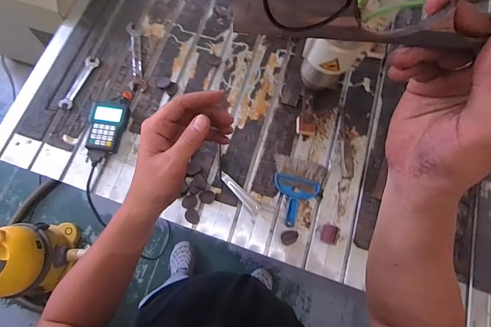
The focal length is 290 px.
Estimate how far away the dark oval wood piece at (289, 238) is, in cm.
76.9
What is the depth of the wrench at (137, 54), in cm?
94.0
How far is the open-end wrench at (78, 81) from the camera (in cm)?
90.8
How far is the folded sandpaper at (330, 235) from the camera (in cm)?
76.4
